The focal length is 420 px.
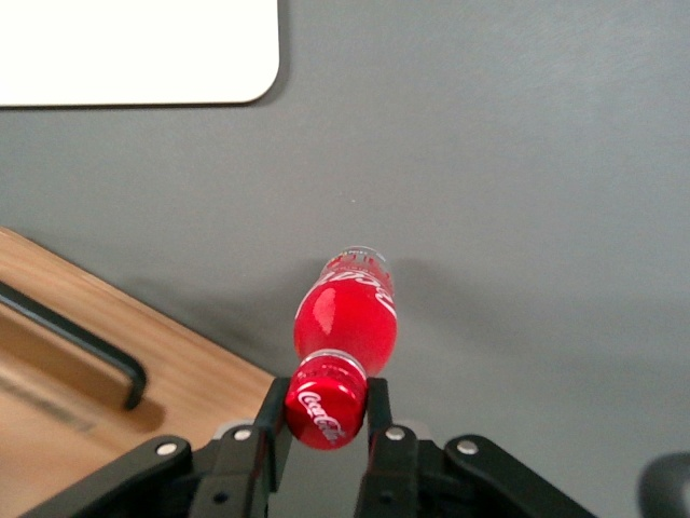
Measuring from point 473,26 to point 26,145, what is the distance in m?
0.42

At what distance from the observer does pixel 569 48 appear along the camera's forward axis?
33.7 centimetres

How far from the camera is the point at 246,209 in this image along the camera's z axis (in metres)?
0.39

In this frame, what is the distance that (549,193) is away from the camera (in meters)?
0.36

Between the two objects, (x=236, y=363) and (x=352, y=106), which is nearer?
(x=352, y=106)

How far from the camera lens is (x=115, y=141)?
38.2cm

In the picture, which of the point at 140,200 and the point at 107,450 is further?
the point at 140,200

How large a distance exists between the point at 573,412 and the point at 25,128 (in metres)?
0.59

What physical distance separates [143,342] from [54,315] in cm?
8.8

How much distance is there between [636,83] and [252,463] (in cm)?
40.4

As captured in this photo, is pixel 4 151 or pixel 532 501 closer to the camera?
pixel 532 501

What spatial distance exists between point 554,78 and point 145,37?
35.1cm

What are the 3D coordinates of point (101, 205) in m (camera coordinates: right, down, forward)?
(-0.239, -0.052, 0.397)

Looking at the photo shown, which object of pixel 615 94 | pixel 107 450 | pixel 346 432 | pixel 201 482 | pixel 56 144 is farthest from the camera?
pixel 56 144

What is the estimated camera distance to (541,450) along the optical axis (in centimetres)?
42.1

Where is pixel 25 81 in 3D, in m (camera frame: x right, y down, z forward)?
(-0.293, -0.161, 0.372)

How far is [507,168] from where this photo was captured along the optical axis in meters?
0.36

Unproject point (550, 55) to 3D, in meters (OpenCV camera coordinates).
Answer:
(0.165, -0.168, 0.340)

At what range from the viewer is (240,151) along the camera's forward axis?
0.38 m

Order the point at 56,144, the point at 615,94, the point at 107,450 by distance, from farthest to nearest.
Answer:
the point at 56,144 → the point at 615,94 → the point at 107,450

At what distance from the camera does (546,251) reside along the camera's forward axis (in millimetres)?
376

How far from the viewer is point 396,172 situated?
0.37 metres

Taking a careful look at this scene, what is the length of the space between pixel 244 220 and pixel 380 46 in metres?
0.19
